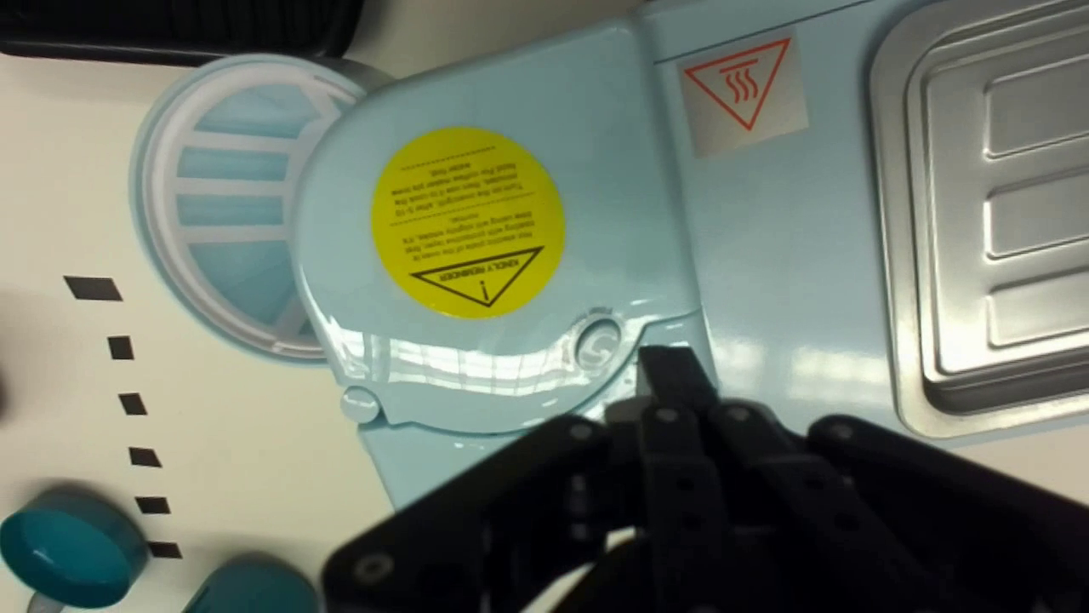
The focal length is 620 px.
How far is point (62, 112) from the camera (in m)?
0.408
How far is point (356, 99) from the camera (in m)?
0.210
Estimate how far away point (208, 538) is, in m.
0.546
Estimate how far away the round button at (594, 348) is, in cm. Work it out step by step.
True size ≈ 2.0 cm
Edges: (580, 367), (615, 324)
Apparent size = sqrt((615 - 580)^2 + (367 - 324)^2) = 55 px
Distance from the camera = focal length * true size / apparent size = 620 * 2.0 / 55 = 22.5 cm
